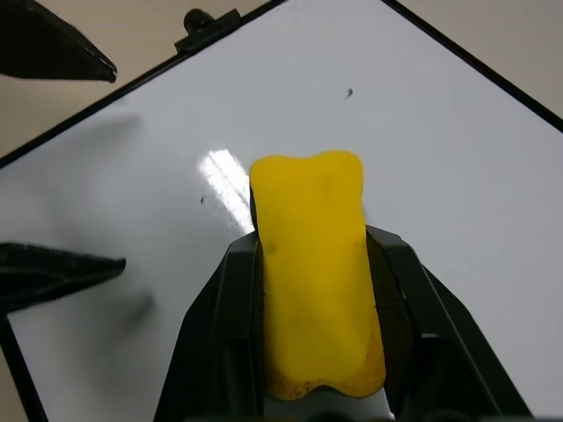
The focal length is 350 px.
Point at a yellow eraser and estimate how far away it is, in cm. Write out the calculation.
Pixel: (312, 263)
Opposite edges: (306, 157), (327, 385)
Apparent size = √((327 − 306)² + (385 − 157)²) = 229 px
Physical size ≈ 6.0 cm
Depth = focal length × physical size / apparent size = 350 × 6.0 / 229 = 9.2 cm
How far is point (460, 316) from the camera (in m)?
0.065
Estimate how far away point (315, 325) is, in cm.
7.9
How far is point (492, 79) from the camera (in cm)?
14.2
